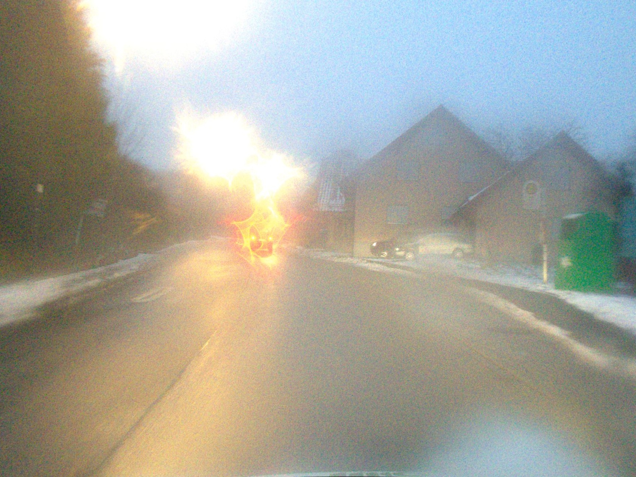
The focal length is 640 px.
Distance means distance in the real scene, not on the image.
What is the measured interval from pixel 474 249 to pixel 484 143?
829cm

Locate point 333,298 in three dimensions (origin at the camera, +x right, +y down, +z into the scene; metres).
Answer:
(0.39, 1.41, 15.79)

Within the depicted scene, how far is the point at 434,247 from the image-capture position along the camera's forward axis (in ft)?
117

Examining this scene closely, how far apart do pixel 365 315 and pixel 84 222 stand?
53.9ft

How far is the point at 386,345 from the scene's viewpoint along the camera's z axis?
911 cm

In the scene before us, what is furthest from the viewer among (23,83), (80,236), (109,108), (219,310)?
(80,236)

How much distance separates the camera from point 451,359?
8.18 metres

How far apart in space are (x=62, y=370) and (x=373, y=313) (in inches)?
269

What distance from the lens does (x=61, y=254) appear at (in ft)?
72.6

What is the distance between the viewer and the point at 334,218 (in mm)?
50379

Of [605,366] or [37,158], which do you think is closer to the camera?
[605,366]

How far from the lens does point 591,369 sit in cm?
750

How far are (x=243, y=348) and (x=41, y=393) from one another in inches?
118

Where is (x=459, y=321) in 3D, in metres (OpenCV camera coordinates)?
(2.61, 1.46, 11.75)

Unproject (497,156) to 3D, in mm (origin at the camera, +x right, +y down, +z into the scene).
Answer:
(11301, -4936, 40055)

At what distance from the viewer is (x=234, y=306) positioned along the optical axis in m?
13.9

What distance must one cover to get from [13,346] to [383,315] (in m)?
6.58

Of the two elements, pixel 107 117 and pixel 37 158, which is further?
pixel 107 117

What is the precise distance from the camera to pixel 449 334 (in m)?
10.2

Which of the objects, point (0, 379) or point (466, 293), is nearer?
point (0, 379)

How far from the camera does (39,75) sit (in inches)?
706

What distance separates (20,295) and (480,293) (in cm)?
1148

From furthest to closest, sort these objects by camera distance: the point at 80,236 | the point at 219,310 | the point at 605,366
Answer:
the point at 80,236 > the point at 219,310 > the point at 605,366
